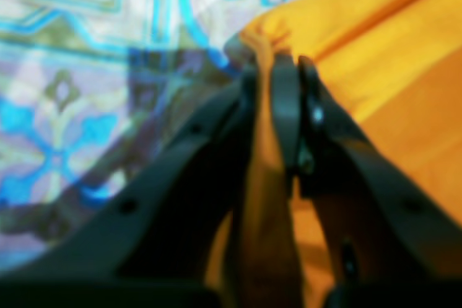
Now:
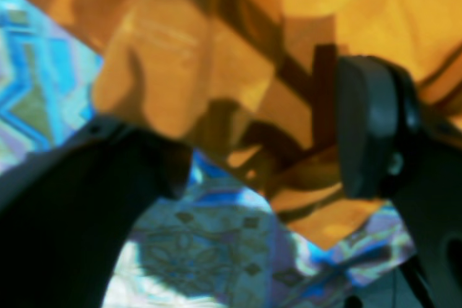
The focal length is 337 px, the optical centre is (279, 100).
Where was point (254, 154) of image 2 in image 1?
out of view
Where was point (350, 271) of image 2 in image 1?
out of view
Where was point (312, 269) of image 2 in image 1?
out of view
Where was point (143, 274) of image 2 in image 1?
out of view
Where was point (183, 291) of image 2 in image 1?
out of view
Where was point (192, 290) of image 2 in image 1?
out of view
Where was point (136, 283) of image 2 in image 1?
out of view
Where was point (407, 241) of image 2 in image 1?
out of view
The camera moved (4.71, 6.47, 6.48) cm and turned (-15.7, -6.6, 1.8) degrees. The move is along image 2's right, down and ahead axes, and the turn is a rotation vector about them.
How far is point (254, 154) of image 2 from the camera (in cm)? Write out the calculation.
In image 1: out of view, so can't triangulate
Depth ≈ 13.8 cm
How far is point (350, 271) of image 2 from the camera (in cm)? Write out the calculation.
In image 1: out of view, so can't triangulate
Depth ≈ 19.0 cm
